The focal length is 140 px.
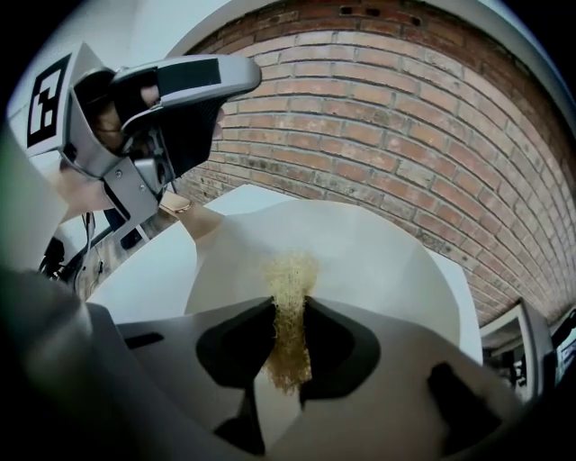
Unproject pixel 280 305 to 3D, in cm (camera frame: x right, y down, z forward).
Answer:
(-0.7, 5.1, 8.6)

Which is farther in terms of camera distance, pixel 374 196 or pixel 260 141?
pixel 260 141

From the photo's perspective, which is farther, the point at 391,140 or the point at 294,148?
the point at 294,148

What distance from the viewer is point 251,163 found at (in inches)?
22.49

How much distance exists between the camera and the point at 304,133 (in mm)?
396

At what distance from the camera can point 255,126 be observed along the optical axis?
0.457 m

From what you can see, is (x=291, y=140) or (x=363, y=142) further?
(x=291, y=140)

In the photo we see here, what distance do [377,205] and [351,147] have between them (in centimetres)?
21.0

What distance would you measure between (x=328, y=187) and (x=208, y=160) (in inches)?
29.18

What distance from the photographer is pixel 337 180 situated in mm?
436

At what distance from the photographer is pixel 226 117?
484mm

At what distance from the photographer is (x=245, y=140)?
0.516 meters

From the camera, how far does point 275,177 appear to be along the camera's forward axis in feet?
1.819

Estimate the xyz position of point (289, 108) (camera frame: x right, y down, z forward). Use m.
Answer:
(-0.003, -0.411, 0.364)

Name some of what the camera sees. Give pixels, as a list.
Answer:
- golden mesh scrubber (291, 269)

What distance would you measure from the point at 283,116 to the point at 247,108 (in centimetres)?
17.8

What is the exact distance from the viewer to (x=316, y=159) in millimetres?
432

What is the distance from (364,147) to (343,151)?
2.65 inches
